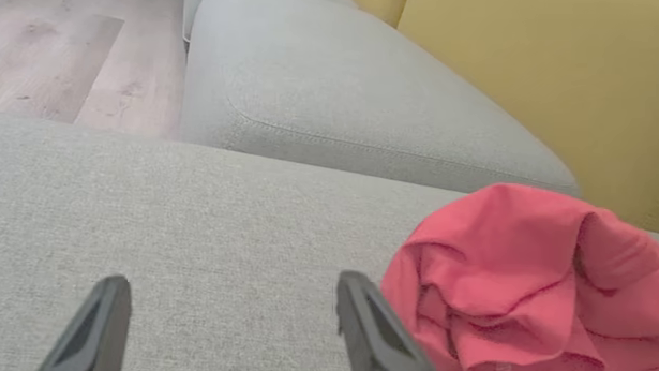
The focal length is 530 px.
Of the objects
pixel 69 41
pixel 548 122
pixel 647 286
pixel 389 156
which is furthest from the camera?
pixel 69 41

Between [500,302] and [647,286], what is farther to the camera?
[647,286]

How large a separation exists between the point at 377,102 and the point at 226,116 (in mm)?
223

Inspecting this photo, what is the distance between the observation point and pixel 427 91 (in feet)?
2.938

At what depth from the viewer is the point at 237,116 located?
677mm

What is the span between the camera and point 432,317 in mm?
241

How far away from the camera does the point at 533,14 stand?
44.21 inches

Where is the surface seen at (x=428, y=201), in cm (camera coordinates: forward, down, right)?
(47.6, 1.4, 8.3)

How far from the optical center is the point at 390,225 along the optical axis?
399 millimetres

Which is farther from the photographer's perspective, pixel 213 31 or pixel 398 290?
pixel 213 31

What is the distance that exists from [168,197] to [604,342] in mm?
258

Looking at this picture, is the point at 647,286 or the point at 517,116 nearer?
the point at 647,286

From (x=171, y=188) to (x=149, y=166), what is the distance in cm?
4.0

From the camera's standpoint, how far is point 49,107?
4.130 feet

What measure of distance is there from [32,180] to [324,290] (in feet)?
0.653

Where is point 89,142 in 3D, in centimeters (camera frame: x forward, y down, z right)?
(40.1, -3.7, -19.2)

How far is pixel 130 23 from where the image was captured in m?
2.197

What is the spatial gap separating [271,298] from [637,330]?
16.9 centimetres

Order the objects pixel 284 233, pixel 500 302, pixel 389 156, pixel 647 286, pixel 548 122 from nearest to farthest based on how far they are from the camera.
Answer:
pixel 500 302, pixel 647 286, pixel 284 233, pixel 389 156, pixel 548 122

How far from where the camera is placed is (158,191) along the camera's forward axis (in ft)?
1.133

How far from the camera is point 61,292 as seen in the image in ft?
0.766

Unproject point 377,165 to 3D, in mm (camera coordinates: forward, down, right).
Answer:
(704, -24, 59)

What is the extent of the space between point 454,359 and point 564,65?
0.887 m
